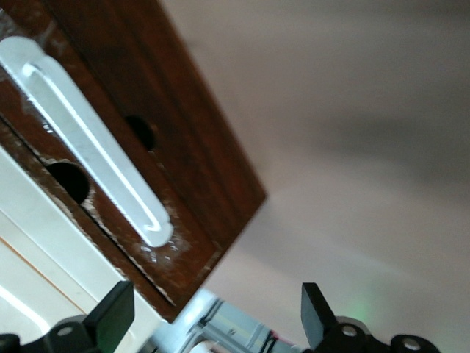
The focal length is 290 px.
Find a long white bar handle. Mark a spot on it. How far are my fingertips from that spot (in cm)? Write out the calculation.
Where the fingertips would meet: at (215, 271), depth: about 16.3 cm
Long white bar handle: at (92, 143), depth: about 24.0 cm
Ahead = object depth - fingertip depth = 24.0 - 16.3 = 7.7 cm
Right of the fingertips: about -11.0 cm
Down from the fingertips: about -8.3 cm
Total distance = sqrt(ahead^2 + right^2 + down^2) = sqrt(7.7^2 + (-11.0)^2 + (-8.3)^2) = 15.8 cm
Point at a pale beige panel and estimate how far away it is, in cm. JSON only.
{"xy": [44, 251], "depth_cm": 27.1}
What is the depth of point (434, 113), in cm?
23.6
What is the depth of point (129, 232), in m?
0.276
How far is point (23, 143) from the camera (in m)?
0.219
